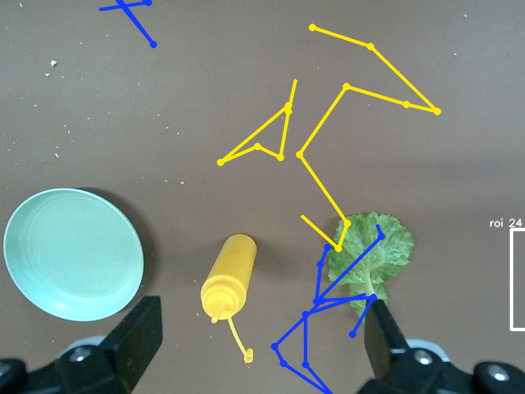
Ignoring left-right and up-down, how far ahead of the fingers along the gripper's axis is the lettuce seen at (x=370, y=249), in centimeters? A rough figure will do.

30 cm

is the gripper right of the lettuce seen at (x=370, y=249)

no

